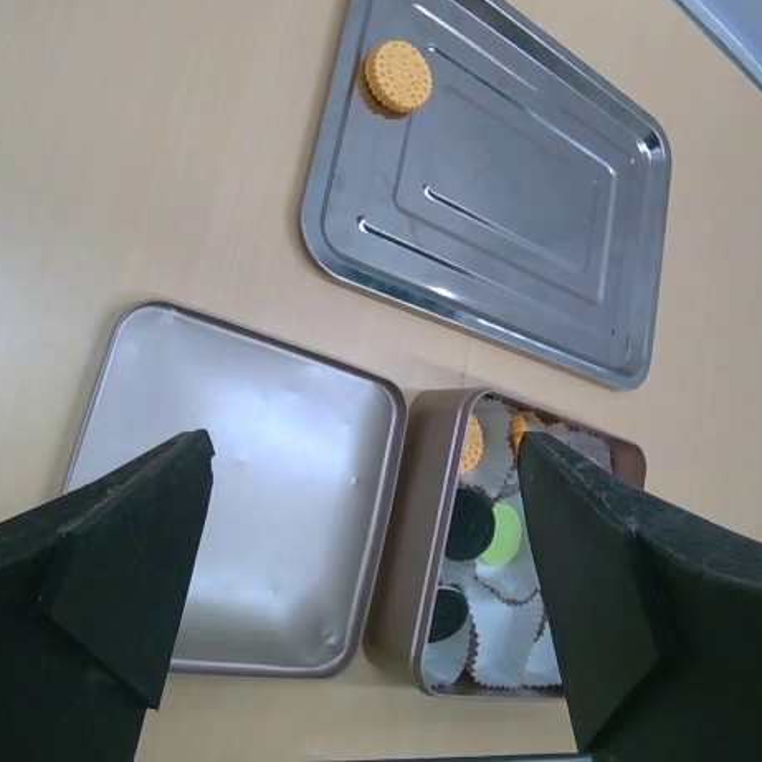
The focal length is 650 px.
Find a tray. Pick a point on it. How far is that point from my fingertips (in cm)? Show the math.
Where the fingertips would meet: pixel (363, 445), depth ≈ 14.9 cm
Tray: pixel (306, 430), depth ≈ 38.6 cm
Forward = object depth - fingertip depth = 38.6 - 14.9 = 23.7 cm
Right of the fingertips ≈ -4.3 cm
Down from the fingertips ≈ 1.7 cm
Distance = √(forward² + right² + down²) = √(23.7² + (-4.3)² + 1.7²) = 24.1 cm
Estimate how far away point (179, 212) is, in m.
0.350
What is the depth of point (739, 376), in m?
0.668
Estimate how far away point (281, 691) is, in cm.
36.9
